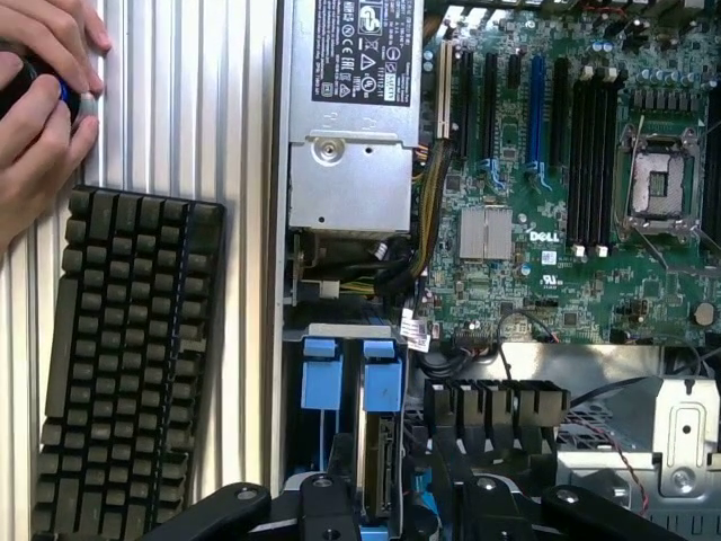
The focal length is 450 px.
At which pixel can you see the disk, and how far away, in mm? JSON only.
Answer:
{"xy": [377, 457], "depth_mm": 252}

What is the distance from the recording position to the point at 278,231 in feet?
0.737

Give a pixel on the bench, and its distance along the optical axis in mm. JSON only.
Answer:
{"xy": [243, 224], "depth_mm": 393}

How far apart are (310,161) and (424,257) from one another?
0.376 feet

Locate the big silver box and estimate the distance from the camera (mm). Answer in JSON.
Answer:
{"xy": [349, 169], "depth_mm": 229}

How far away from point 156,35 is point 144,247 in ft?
0.622

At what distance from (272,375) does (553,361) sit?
29.0 centimetres

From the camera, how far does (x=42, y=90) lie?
0.322 m

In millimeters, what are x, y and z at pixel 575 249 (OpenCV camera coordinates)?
(184, -22, 376)

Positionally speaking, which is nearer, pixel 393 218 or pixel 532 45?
pixel 393 218

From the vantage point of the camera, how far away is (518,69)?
378 mm

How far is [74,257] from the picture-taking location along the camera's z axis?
356 mm

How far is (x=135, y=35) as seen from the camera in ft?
1.258

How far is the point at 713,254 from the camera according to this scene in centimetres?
39.0

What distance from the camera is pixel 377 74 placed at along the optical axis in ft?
0.743

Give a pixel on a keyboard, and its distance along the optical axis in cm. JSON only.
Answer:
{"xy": [123, 362], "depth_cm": 36.1}

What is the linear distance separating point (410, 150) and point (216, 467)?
0.333 metres

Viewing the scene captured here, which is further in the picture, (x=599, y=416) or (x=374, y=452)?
(x=599, y=416)

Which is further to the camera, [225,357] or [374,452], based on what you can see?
[225,357]

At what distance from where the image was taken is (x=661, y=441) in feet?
1.036

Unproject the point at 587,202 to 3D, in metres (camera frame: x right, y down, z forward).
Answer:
(0.199, -0.064, 0.386)
